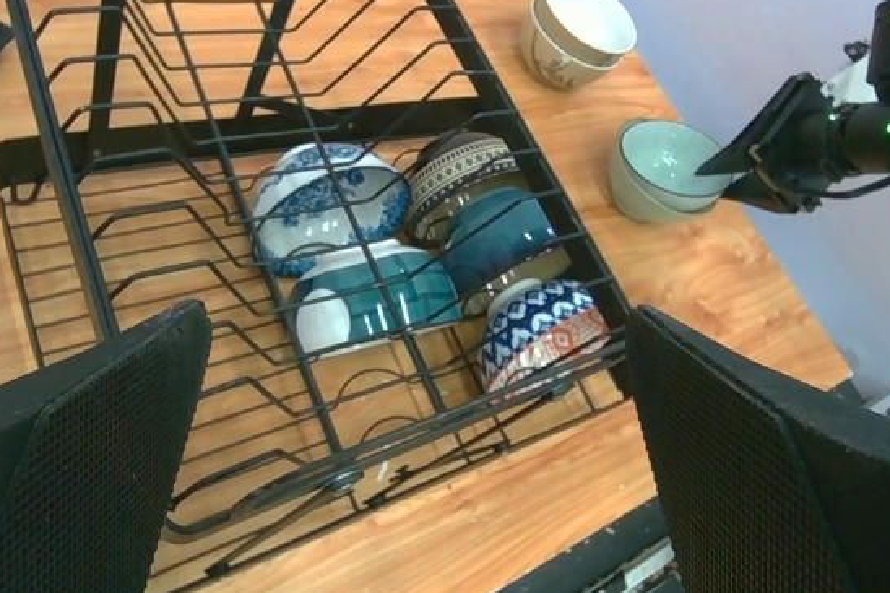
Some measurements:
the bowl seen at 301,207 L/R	left
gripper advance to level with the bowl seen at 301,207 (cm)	23
